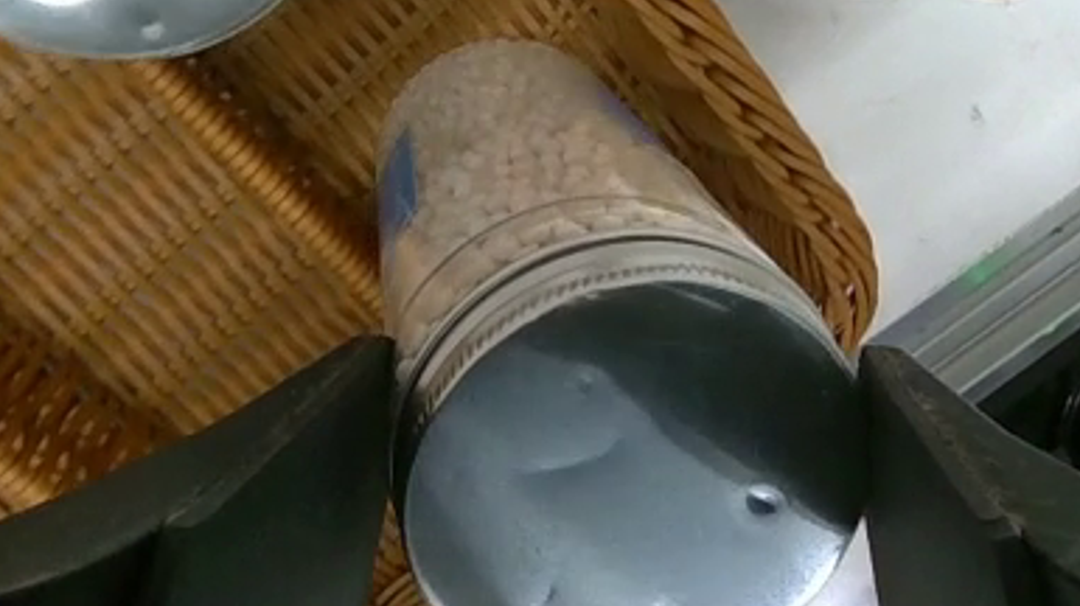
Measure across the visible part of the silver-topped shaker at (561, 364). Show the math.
Actual size ≈ 5.3 cm
Edges: (398, 374), (840, 348)
Size in pixels = sqrt((840 - 398)^2 + (374 - 348)^2) = 443 px
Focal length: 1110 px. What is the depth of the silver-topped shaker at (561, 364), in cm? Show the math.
Depth = focal length * actual size / size in pixels = 1110 * 5.3 / 443 = 13.3 cm
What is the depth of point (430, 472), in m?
0.123
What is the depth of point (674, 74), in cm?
28.0
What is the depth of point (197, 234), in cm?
29.4
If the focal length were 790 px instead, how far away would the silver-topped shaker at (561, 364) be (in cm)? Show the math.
Depth = focal length * actual size / size in pixels = 790 * 5.3 / 443 = 9.5 cm
